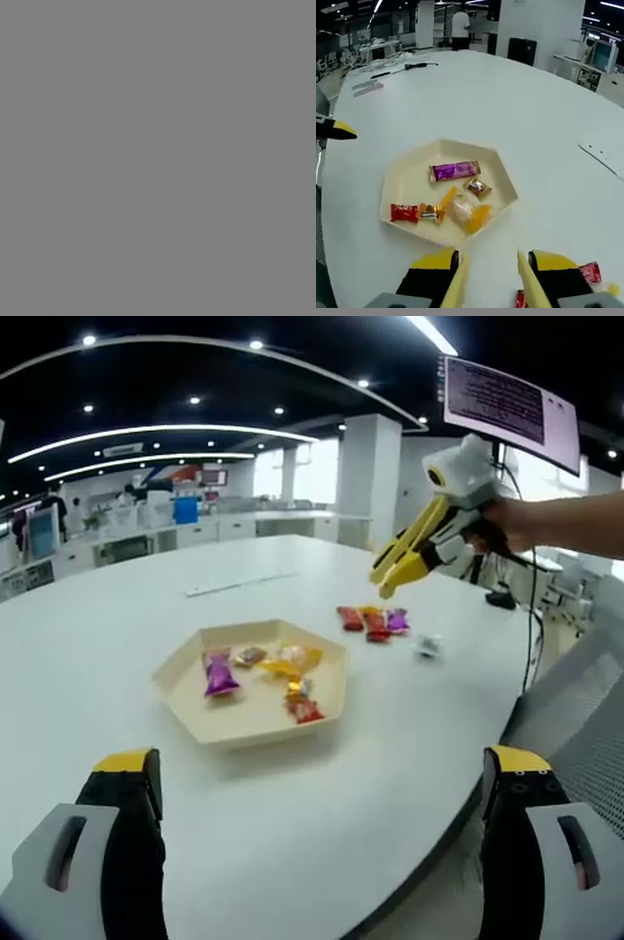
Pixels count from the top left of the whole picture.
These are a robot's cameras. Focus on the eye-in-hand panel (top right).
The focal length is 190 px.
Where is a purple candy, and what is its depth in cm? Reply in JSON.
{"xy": [454, 169], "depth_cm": 31.0}
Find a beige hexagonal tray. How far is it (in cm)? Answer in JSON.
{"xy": [404, 189], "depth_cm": 28.8}
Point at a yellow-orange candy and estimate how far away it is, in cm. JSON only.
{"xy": [463, 211], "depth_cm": 24.6}
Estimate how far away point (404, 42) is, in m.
4.575
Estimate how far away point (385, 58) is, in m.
1.126
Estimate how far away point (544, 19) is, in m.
2.055
